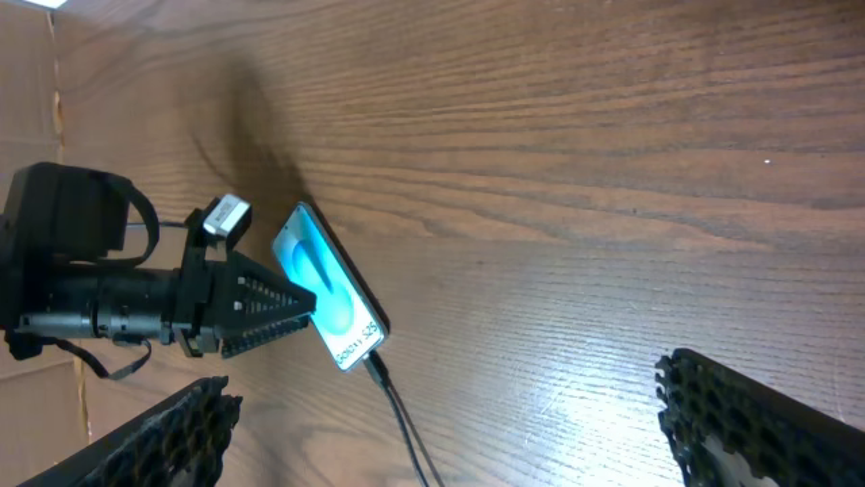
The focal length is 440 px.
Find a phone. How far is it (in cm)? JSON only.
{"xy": [349, 323], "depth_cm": 37.5}
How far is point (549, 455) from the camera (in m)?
0.290
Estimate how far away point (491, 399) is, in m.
0.312
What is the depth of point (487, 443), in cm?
31.7
